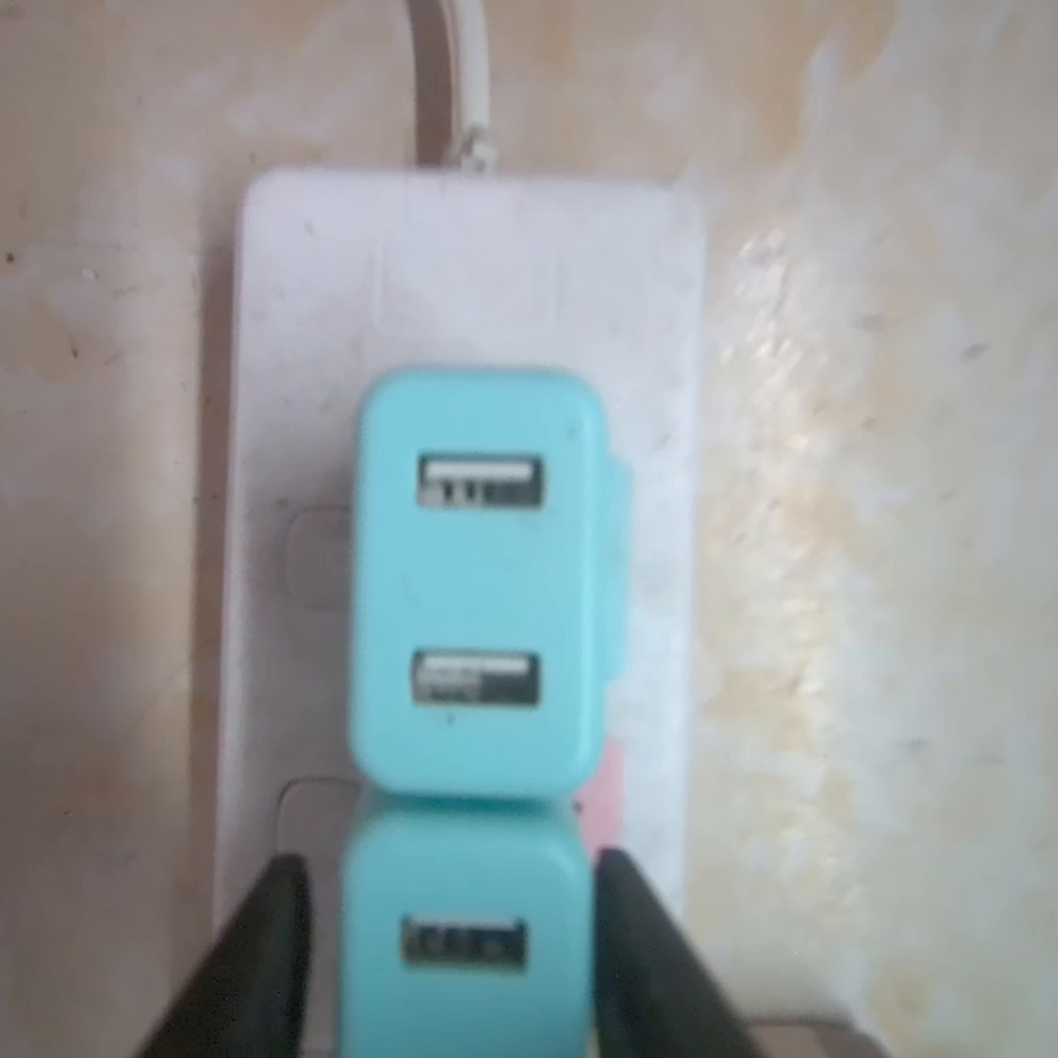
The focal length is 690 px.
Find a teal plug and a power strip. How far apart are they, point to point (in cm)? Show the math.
Teal plug: at (462, 965), depth ≈ 6.9 cm
Power strip: at (654, 317), depth ≈ 11.3 cm
Offset in the image plane ≈ 7.8 cm
Depth offset = 11.3 - 6.9 = 4.4 cm
Straight-line distance = √(offset in the image plane² + depth offset²) = √(7.8² + 4.4²) = 9.0 cm
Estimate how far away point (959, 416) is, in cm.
14.1
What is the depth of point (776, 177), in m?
0.142
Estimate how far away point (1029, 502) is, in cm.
14.0
